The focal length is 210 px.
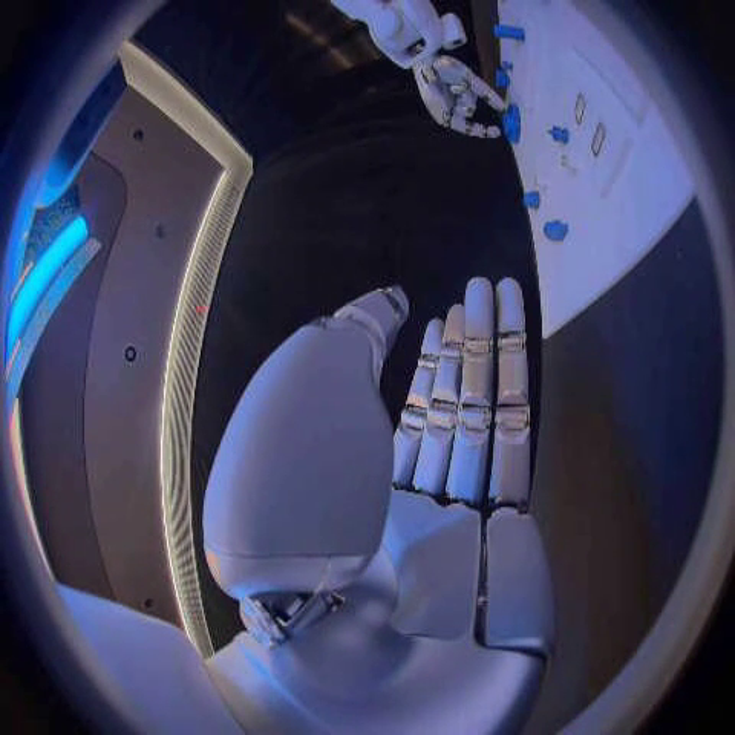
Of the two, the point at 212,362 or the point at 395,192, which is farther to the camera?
the point at 212,362

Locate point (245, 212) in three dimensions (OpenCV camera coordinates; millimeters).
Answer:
(-925, -933, 1204)

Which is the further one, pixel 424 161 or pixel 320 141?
pixel 320 141

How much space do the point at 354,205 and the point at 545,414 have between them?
947 millimetres

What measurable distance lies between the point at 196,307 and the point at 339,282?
1099 millimetres

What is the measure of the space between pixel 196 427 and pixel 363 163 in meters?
1.688

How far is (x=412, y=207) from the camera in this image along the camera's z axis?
0.719 metres

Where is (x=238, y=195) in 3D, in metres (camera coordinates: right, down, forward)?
(-1.053, -1.110, 1.226)

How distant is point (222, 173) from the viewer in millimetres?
1091

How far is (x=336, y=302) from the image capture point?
2.634ft

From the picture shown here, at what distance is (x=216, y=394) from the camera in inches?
41.22

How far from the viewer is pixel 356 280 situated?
78.1cm

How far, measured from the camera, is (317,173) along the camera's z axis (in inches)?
37.88

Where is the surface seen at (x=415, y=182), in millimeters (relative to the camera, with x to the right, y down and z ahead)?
(198, -632, 727)

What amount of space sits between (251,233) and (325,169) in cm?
58.6

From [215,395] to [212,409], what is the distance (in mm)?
79

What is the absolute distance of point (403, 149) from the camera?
0.775 metres

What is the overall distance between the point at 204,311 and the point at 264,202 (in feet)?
2.399

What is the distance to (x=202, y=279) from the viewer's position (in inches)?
43.63

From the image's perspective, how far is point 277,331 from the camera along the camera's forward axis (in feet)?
2.981

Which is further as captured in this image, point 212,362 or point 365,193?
point 212,362
